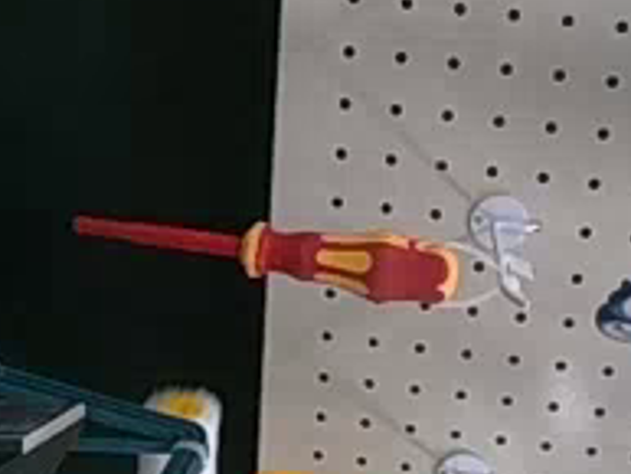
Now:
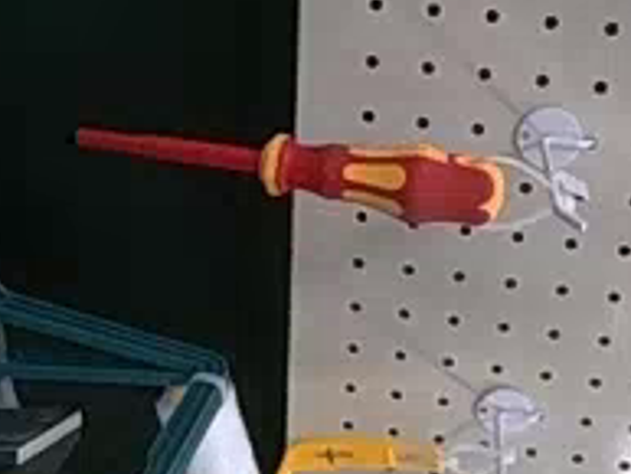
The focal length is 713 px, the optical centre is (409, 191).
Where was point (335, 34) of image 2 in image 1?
[307, 129]
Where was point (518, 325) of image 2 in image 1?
[474, 392]
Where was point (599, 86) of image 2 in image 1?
[542, 177]
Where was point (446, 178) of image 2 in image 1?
[407, 262]
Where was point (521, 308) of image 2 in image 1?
[477, 377]
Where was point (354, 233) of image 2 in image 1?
[323, 309]
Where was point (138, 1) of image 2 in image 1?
[127, 96]
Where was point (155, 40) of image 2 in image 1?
[141, 131]
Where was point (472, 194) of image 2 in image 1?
[430, 276]
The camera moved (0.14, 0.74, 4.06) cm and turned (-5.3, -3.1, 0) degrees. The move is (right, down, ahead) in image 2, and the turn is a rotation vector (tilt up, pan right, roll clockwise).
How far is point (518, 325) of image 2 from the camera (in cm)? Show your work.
Same point in image 1: (474, 392)
Lens distortion: small
With the camera's turn undone = (474, 392) rotated by (5.3, 3.1, 0) degrees = (511, 323)
Parallax in x = 511 - 518 = -7 px, too small to triangulate
Depth by eye ≈ 40.8 cm
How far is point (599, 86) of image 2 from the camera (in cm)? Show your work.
Same point in image 1: (542, 177)
Lens distortion: small
With the camera's turn undone = (542, 177) rotated by (5.3, 3.1, 0) degrees = (583, 110)
Parallax in y = 110 - 86 = 24 px
Pixels from centre = 110 - 191 = -81 px
Depth = (focal length · move down - pixels from centre · move ahead) / parallax = (713 · 0.74 - (-81) · 4.06) / 24 = (527.62 - (-328.86)) / 24 = 856.48 / 24 = 35.7 cm
